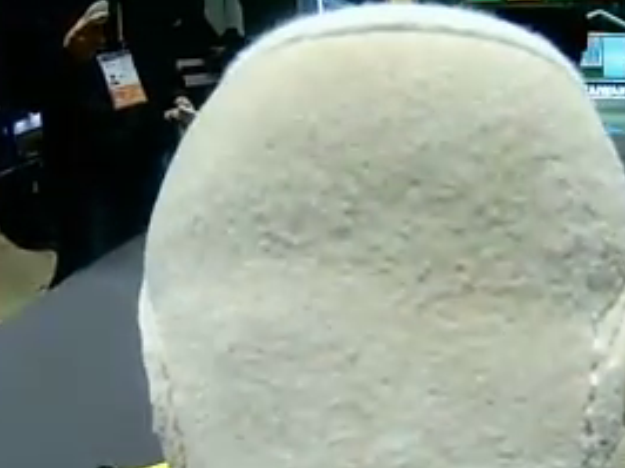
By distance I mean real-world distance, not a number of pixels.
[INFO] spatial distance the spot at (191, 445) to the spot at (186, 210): 3.0 centimetres
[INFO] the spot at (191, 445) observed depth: 6.0 centimetres
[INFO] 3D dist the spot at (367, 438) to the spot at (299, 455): 0.8 centimetres
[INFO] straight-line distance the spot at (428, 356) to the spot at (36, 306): 38.0 centimetres
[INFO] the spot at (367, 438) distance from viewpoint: 5.1 centimetres
